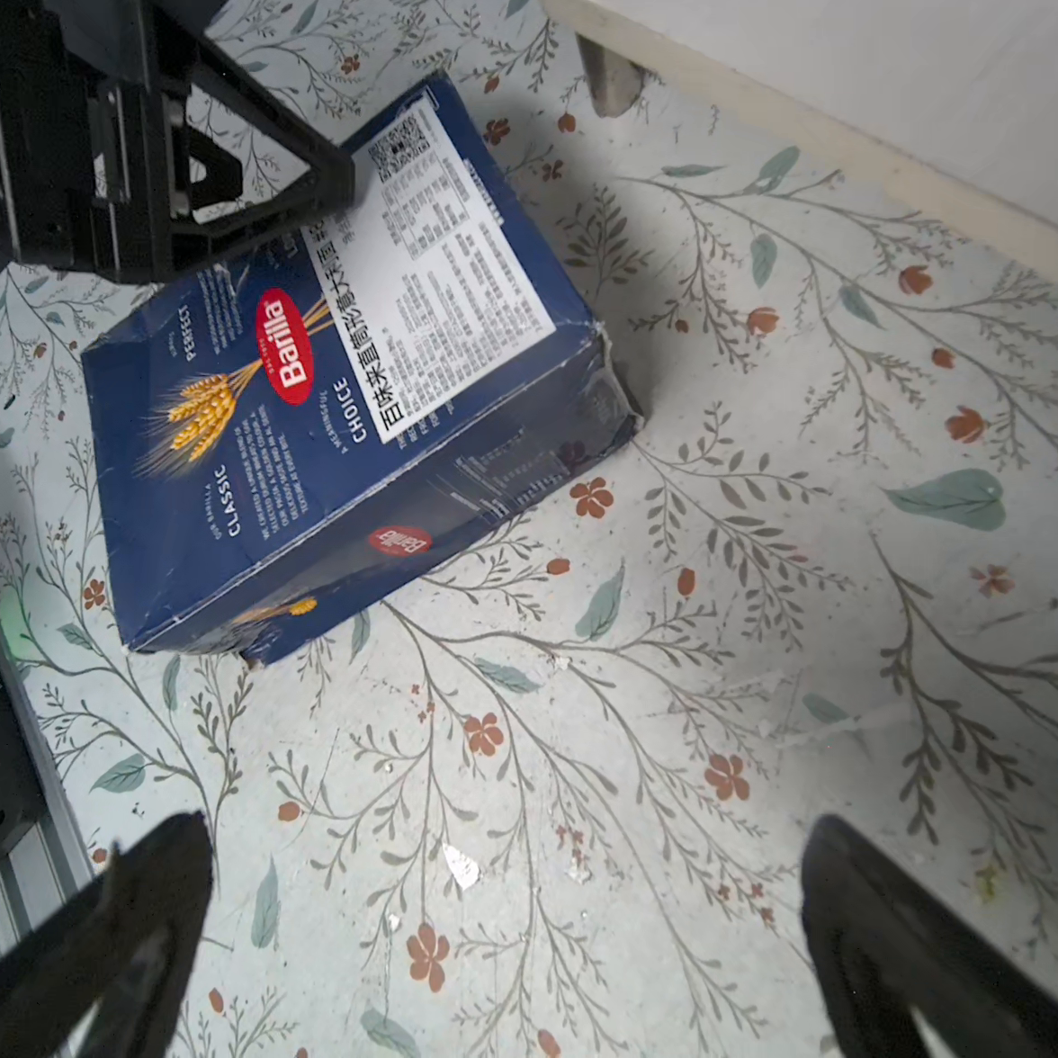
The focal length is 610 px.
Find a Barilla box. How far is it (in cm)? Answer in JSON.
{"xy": [348, 396], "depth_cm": 20.6}
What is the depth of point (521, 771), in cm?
22.5
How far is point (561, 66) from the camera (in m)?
0.314
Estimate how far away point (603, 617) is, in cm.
23.0
